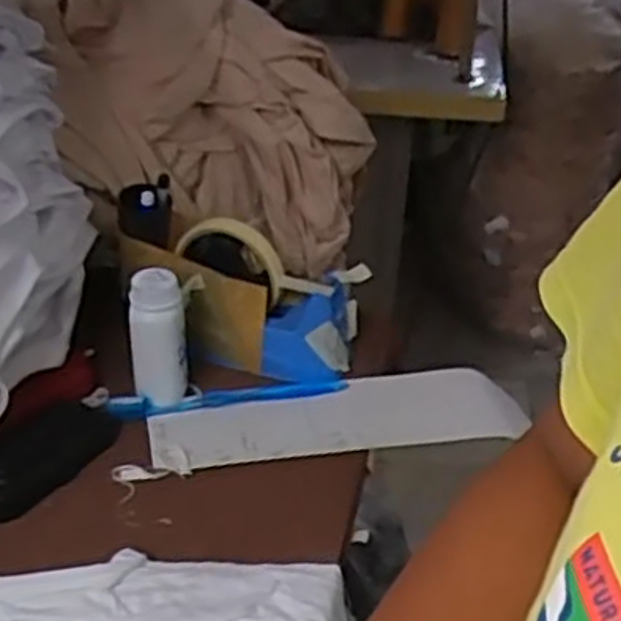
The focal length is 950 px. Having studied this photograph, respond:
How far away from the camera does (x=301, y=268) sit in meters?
0.931

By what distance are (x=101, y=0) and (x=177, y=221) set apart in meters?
0.206

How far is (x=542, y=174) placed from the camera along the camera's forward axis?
74.54 inches

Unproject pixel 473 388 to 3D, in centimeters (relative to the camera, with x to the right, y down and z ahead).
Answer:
(12.9, 6.2, 75.3)

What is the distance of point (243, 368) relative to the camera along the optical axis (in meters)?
0.741

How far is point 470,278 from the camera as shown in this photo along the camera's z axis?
200.0cm

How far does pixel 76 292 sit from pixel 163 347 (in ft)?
0.275

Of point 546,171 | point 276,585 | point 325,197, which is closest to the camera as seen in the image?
point 276,585

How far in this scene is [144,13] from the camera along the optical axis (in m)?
0.816

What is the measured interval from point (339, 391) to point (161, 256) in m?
0.171

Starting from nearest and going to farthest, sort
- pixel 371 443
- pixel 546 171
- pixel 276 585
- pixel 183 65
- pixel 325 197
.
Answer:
1. pixel 276 585
2. pixel 371 443
3. pixel 183 65
4. pixel 325 197
5. pixel 546 171

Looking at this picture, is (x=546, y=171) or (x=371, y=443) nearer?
(x=371, y=443)

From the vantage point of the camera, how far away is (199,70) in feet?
2.709

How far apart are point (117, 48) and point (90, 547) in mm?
417

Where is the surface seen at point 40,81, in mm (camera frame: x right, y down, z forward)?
(-194, -164, 690)

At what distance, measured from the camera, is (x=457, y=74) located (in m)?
1.524

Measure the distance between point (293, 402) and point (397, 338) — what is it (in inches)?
51.07

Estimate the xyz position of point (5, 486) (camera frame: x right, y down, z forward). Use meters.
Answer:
(-0.200, 0.115, 0.610)

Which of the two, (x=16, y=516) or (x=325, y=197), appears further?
(x=325, y=197)

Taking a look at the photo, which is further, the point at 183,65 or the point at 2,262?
the point at 183,65

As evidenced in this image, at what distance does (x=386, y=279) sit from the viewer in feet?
6.186

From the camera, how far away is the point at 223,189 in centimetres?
86.6

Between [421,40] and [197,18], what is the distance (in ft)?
2.809
